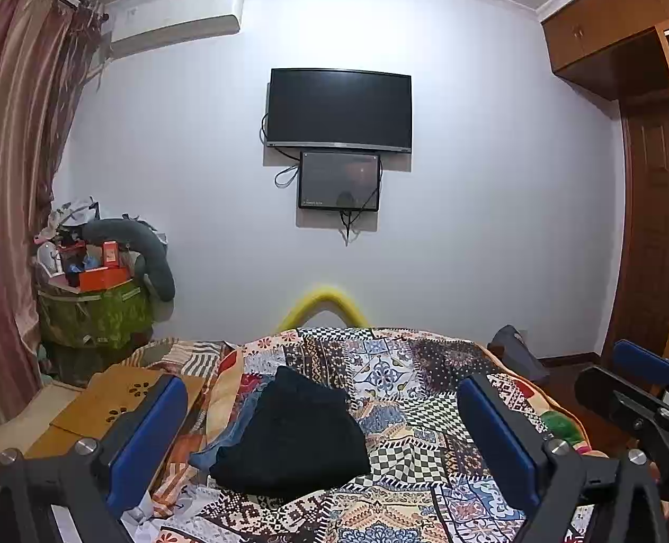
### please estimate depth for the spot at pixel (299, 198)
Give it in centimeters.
Approximately 156.9 centimeters.

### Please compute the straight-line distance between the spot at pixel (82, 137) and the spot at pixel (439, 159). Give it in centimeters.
Approximately 214.6 centimeters.

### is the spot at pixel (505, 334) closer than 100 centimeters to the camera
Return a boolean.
False

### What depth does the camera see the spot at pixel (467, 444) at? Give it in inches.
Approximately 22.1 inches.

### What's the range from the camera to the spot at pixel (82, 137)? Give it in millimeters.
Approximately 1458 millimeters.

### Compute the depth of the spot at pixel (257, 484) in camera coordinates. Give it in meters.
Approximately 0.429 meters.

